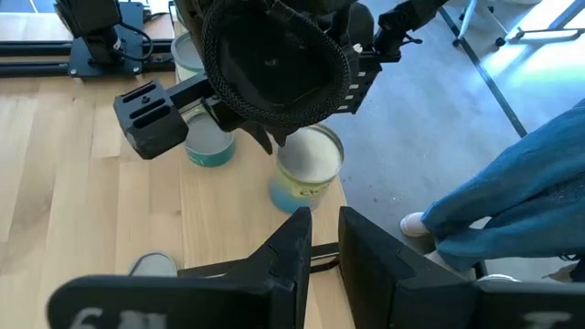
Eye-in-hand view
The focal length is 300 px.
Operator: In the direction the gripper is pointing, how far off is the can @ (309,169)? A rough figure will do. Don't use digits.
Robot: Seven inches.
